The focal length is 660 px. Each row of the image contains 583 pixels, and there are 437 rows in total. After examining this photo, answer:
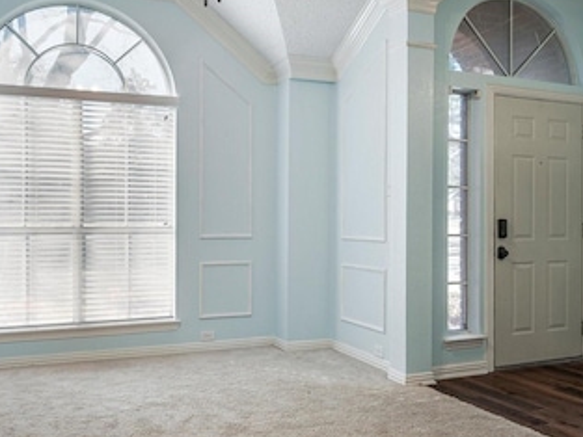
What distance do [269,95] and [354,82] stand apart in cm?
87

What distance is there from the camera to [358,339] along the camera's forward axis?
5408mm

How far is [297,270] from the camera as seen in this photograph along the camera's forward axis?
5.78m

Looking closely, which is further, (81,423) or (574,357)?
(574,357)

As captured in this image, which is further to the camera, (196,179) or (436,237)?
(196,179)

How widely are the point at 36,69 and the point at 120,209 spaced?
4.18 ft

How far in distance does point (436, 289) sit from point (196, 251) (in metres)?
2.11

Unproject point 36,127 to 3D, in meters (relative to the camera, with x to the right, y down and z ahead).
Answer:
(-2.01, -0.72, 5.28)

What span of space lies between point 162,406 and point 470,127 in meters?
3.06

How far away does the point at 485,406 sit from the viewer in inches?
160

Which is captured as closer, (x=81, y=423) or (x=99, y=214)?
(x=81, y=423)

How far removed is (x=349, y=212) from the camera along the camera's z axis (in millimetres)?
5608

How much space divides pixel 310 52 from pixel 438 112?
1400mm

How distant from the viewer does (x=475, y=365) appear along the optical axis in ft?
16.2

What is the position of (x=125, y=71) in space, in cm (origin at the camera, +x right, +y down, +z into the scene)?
(-139, -123, 561)

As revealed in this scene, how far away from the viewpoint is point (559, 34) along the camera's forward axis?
540 centimetres

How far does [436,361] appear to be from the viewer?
482cm

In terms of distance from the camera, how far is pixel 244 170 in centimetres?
591

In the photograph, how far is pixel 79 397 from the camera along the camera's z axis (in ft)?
14.1

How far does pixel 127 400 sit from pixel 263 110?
2905mm

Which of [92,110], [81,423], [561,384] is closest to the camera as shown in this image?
[81,423]

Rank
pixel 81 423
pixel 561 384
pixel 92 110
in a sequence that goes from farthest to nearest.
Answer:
pixel 92 110 > pixel 561 384 > pixel 81 423

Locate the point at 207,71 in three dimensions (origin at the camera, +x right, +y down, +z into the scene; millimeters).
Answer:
(-728, -1283, 5818)
